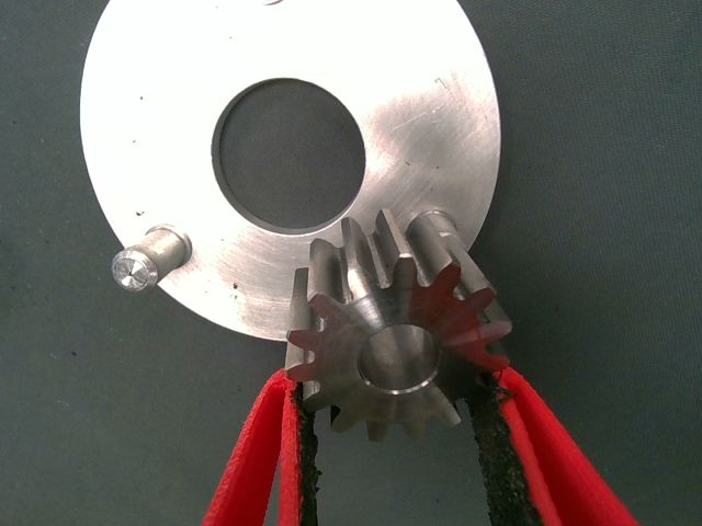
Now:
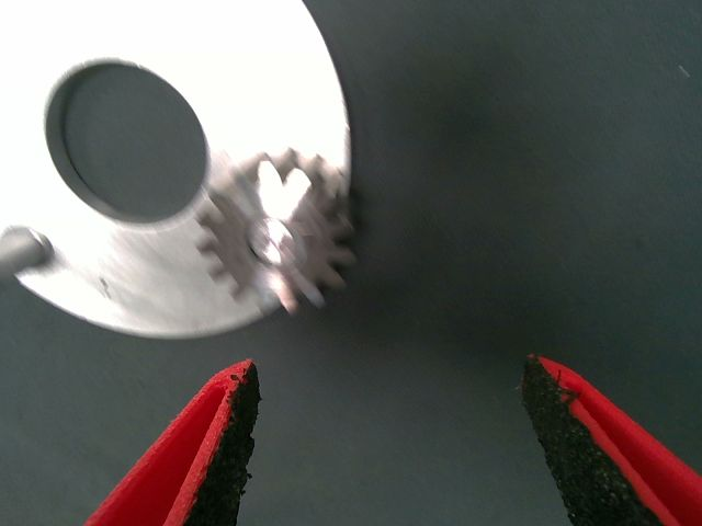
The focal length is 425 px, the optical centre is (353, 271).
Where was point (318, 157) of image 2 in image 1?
[464, 187]
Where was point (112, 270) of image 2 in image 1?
[244, 276]
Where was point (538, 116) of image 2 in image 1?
[658, 167]
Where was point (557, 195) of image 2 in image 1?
[664, 238]
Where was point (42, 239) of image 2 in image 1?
[187, 242]
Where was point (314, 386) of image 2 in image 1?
hidden
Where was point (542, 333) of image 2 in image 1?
[630, 364]
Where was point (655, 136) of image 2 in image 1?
out of view
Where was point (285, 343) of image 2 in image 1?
hidden
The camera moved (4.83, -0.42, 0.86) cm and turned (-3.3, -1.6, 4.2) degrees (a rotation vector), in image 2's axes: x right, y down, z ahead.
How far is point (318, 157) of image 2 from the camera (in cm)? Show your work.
Same point in image 1: (464, 187)
Lens distortion: small
With the camera's turn undone = (464, 187) rotated by (3.3, 1.6, -4.2) degrees = (471, 152)
Shift in x = 471 - 318 = 153 px
Pixels from centre = 471 - 353 = 118 px
Depth = (focal length · move right - pixels from centre · move ahead) / shift = (425 · 4.83 - 118 · 0.86) / 153 = (2052.75 - 101.48) / 153 = 1951.27 / 153 = 12.8 cm
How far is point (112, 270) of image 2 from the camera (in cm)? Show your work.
Same point in image 1: (244, 276)
Lens distortion: small
With the camera's turn undone = (244, 276) rotated by (3.3, 1.6, -4.2) degrees = (256, 259)
Shift in x = 256 - 112 = 144 px
Pixels from centre = 256 - 353 = -97 px
Depth = (focal length · move right - pixels from centre · move ahead) / shift = (425 · 4.83 - (-97) · 0.86) / 144 = (2052.75 - (-83.42)) / 144 = 2136.17 / 144 = 14.8 cm
